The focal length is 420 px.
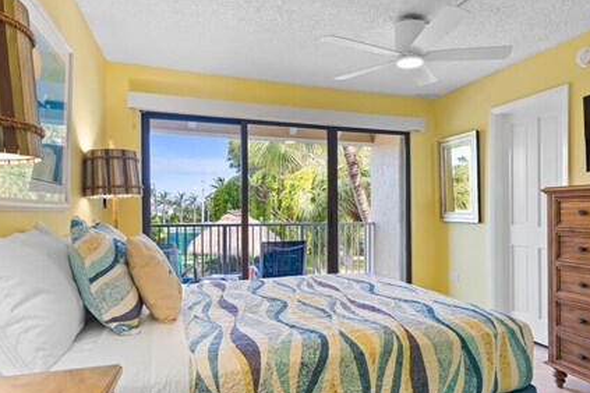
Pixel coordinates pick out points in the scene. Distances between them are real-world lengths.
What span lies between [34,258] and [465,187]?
3918mm

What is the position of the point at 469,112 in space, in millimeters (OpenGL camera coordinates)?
(1823, 873, -4298)

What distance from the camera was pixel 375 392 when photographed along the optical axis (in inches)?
58.6

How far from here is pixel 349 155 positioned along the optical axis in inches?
207

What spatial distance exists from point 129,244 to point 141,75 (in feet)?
8.63

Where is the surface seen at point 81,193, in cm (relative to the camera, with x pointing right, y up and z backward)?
(-143, 1, -302)

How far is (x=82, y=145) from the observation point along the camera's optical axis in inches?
121

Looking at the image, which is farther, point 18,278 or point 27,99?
point 18,278

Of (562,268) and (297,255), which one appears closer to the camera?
(562,268)

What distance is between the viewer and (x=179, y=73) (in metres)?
4.13

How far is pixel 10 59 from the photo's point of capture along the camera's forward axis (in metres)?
0.80

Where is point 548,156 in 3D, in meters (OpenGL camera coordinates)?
(2.16, 0.34, -3.42)

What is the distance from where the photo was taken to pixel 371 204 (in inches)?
214

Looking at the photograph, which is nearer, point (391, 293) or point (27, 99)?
point (27, 99)

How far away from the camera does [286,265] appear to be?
460cm

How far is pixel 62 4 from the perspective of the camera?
2591mm

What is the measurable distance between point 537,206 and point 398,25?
2.05 m

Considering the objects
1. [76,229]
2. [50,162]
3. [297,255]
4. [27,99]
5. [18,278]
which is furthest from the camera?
[297,255]

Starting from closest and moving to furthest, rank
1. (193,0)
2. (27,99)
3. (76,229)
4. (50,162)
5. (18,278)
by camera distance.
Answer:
(27,99), (18,278), (76,229), (50,162), (193,0)

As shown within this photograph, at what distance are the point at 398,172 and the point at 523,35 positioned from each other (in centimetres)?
206

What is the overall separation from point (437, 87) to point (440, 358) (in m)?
3.52

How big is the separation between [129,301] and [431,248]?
3801 millimetres

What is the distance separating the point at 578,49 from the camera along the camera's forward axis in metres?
3.06
